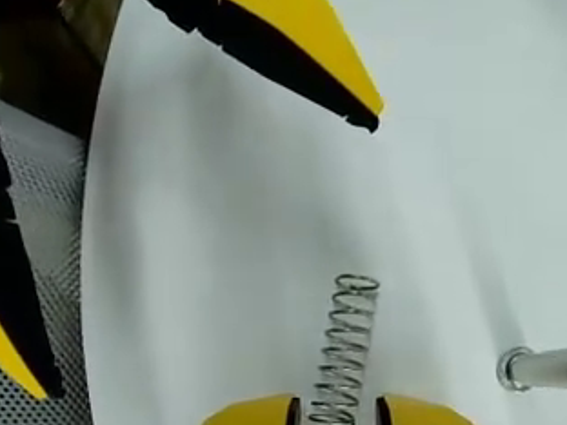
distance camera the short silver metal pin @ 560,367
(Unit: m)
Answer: Approximately 0.071 m.
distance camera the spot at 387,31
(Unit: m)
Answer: Approximately 0.183 m.
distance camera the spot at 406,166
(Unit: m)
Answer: Approximately 0.149 m.
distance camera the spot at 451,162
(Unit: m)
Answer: Approximately 0.146 m.
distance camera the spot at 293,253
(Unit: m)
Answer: Approximately 0.143 m.
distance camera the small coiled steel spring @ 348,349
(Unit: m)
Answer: Approximately 0.125 m.
